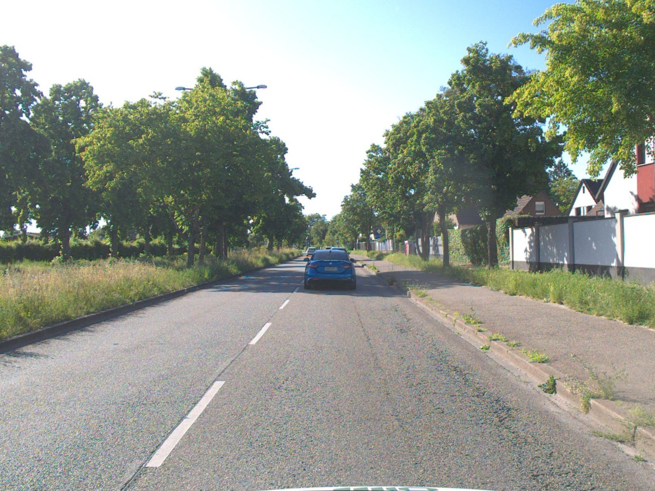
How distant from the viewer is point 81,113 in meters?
56.0

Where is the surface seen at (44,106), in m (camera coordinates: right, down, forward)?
(-19.49, -9.13, 46.30)

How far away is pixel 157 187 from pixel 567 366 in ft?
76.2

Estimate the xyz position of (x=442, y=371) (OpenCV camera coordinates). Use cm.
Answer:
(149, 156, 854)

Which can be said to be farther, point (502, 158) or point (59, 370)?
point (502, 158)

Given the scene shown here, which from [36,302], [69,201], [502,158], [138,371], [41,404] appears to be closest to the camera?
[41,404]

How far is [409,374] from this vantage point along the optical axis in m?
8.35

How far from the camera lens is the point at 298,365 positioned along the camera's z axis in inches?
353

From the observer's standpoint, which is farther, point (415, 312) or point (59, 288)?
point (415, 312)

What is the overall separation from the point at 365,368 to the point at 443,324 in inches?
213

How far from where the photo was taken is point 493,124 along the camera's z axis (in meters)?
24.5

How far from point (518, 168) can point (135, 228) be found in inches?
2063

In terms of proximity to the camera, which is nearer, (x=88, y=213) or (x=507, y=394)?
(x=507, y=394)

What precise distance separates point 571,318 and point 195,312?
29.5 feet

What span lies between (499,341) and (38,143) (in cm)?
4240

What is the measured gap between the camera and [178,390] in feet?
23.9

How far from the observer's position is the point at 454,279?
27.0 m

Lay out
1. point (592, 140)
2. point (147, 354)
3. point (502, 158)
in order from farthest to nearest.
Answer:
1. point (502, 158)
2. point (592, 140)
3. point (147, 354)

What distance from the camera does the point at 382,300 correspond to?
20.2 m

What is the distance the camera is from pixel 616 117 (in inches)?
391

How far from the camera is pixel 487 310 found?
14.5 m

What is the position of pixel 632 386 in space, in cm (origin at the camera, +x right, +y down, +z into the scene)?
(317, 140, 677)

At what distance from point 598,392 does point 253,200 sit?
96.6 ft
